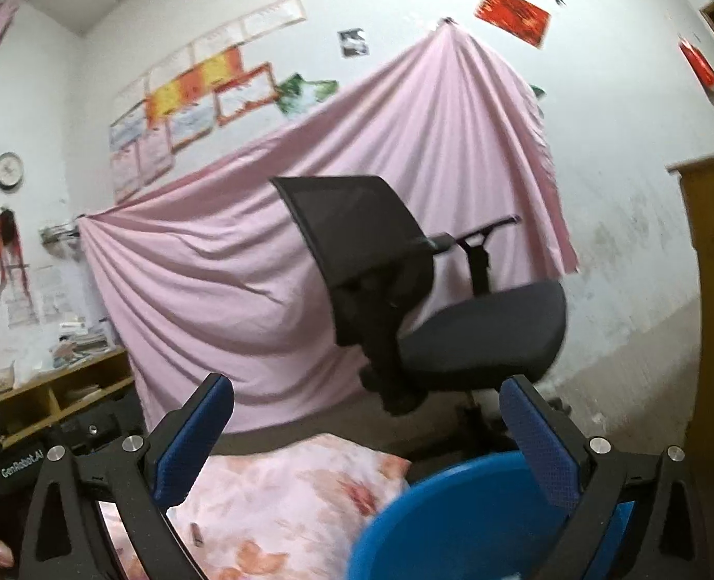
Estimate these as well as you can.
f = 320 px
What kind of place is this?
It looks like a lived-in room with scuffed pale walls and papers stuck up on them.
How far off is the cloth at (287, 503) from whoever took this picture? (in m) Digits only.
0.259
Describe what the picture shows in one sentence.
A gripper's two blue-padded fingers frame a room with a black office chair, a pink cloth hung on the wall, a floral fabric and a blue plastic container.
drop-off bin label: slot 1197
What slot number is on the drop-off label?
slot 1197
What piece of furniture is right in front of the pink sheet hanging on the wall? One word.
Chair
